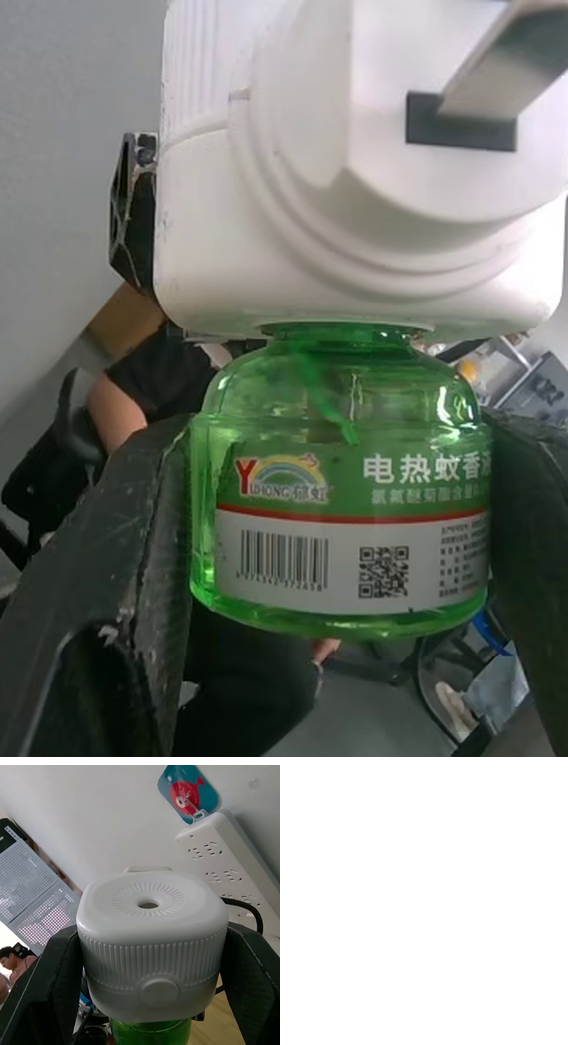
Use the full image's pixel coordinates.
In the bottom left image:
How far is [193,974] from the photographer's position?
79 millimetres

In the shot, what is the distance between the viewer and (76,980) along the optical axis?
0.080 meters

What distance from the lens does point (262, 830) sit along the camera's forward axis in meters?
0.233

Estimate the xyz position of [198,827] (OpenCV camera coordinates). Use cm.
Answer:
(6.2, -8.2, 24.4)

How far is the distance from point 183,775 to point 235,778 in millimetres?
54

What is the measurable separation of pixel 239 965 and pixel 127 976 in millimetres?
38

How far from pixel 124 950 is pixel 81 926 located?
1.7 cm

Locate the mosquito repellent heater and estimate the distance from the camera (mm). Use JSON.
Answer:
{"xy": [153, 940], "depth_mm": 71}

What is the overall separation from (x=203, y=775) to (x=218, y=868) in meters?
0.100

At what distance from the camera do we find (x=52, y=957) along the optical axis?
2.74 inches

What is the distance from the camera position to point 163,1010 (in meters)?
0.083

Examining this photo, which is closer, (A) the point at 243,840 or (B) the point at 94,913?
(B) the point at 94,913

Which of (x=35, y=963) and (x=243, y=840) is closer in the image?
(x=35, y=963)

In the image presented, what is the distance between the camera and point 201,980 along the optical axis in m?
0.081

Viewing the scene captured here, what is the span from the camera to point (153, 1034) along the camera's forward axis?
92 millimetres

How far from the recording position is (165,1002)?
8.1cm

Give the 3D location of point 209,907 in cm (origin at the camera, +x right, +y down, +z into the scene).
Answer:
(2.5, 0.1, 8.2)
